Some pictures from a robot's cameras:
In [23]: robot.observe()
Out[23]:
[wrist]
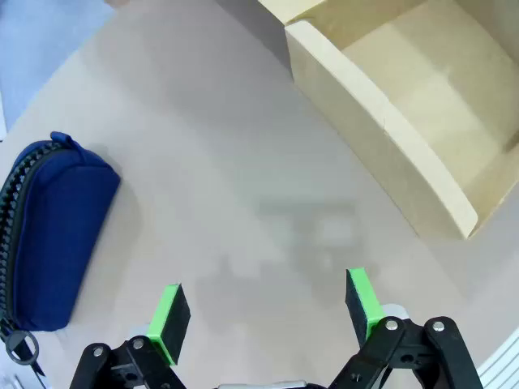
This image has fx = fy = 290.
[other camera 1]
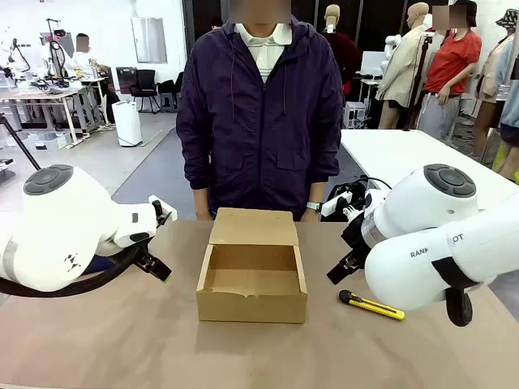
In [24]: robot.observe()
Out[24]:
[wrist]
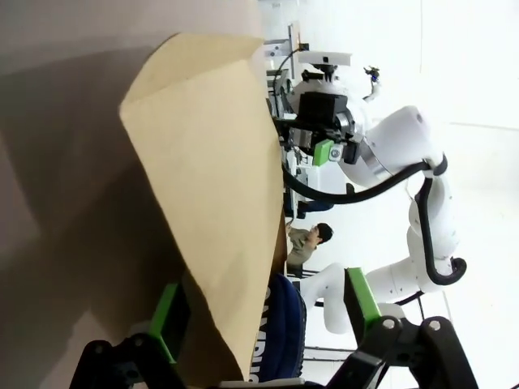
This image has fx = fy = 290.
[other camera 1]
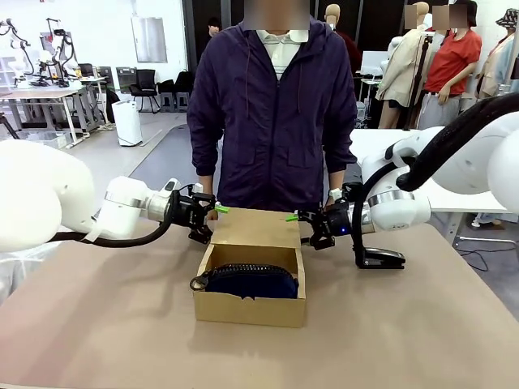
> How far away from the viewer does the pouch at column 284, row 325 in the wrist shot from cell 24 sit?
12.9 inches
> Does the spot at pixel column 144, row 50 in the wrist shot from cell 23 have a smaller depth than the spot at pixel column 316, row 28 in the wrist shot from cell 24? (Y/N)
Y
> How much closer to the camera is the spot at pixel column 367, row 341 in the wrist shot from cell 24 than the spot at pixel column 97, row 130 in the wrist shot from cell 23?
7.9 inches
